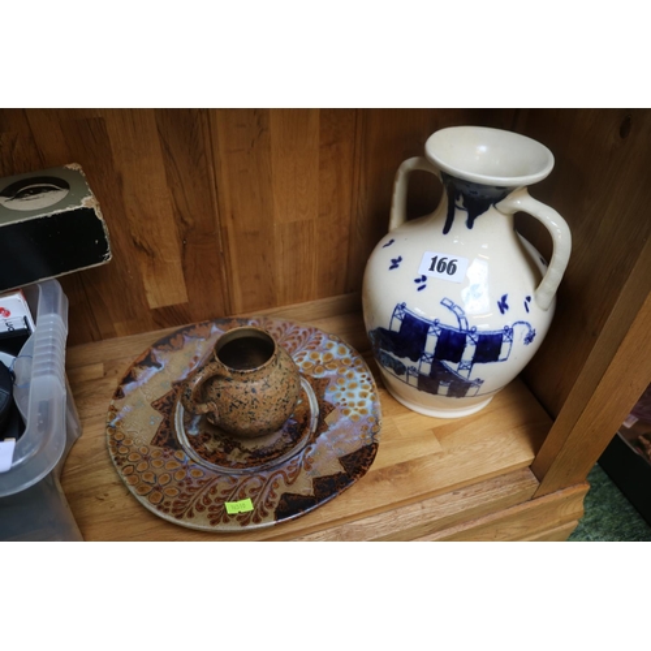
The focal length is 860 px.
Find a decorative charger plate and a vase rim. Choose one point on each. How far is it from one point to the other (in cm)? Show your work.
Decorative charger plate: at (227, 461), depth ≈ 83.0 cm
Vase rim: at (488, 155), depth ≈ 80.7 cm
Difference across the image ≈ 38.1 cm
Depth difference = 83.0 - 80.7 = 2.3 cm
Straight-line distance = √(difference across the image² + depth difference²) = √(38.1² + 2.3²) = 38.2 cm
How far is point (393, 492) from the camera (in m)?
0.840
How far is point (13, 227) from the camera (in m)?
0.735
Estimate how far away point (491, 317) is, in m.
0.780
